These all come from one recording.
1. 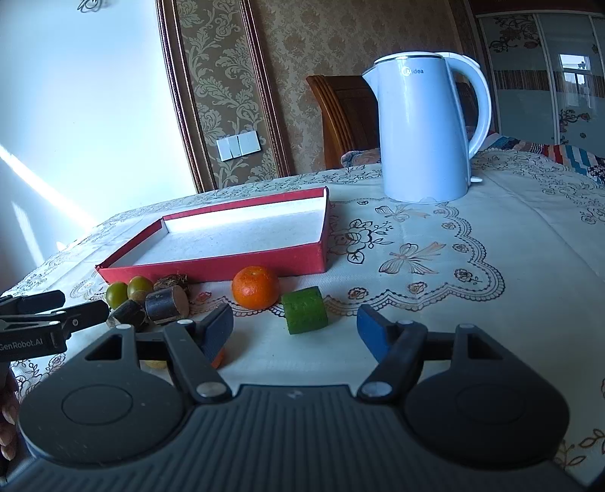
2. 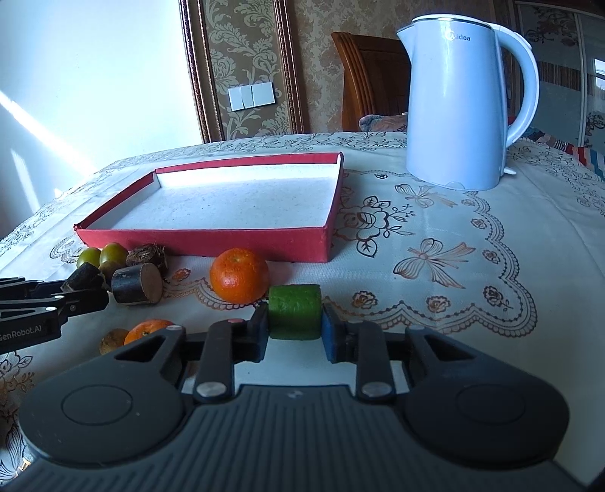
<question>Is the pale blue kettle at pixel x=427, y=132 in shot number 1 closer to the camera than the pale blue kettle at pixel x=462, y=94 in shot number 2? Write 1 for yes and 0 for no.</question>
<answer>0</answer>
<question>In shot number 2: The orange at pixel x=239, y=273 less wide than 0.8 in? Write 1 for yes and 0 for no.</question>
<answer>0</answer>
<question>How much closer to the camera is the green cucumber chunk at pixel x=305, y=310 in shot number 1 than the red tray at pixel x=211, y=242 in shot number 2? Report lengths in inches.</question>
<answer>1.6 in.</answer>
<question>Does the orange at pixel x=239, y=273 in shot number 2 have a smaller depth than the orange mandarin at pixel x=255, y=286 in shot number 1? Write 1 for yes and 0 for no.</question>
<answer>1</answer>
